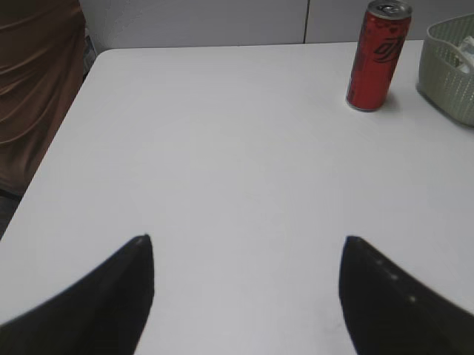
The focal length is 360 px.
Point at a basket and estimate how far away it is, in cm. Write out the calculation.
Pixel: (448, 86)
Edges: (445, 21), (445, 113)
Apparent size = 113 - 21 = 92 px
Real size: about 13.6 cm
Distance = focal length * real size / apparent size = 360 * 13.6 / 92 = 53.2 cm
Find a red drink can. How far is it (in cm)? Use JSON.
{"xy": [387, 18], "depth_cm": 43.4}
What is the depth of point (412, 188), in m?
0.432
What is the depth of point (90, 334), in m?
0.074
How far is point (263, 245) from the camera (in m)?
0.384
